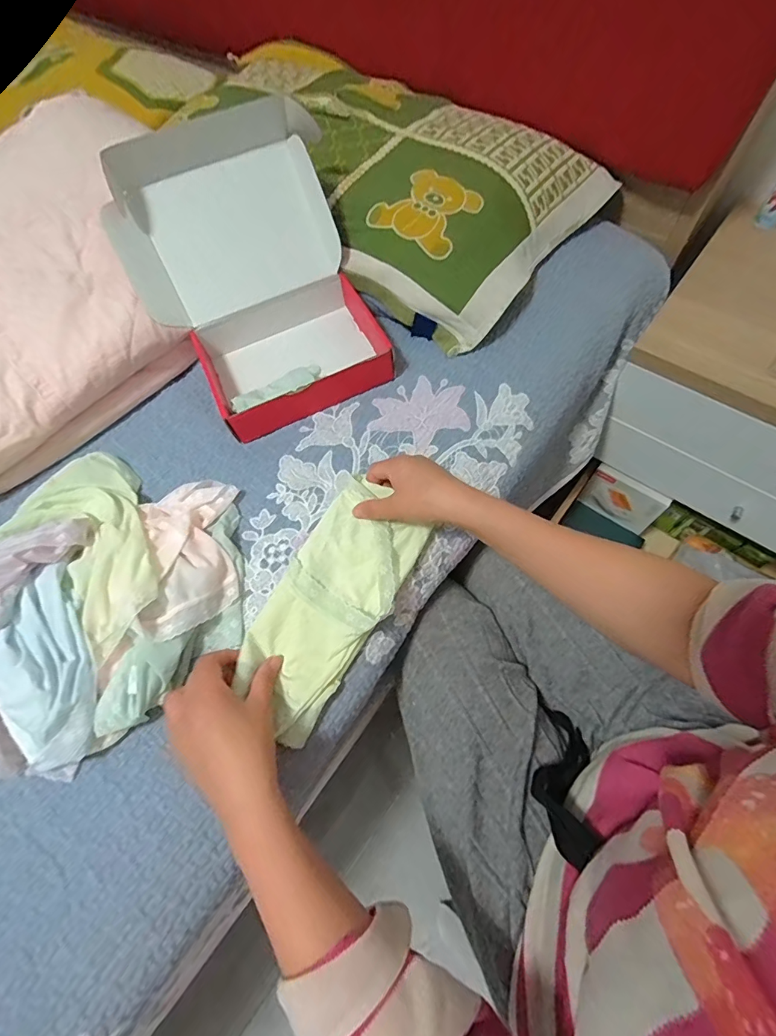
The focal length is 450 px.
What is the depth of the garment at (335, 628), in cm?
42.5
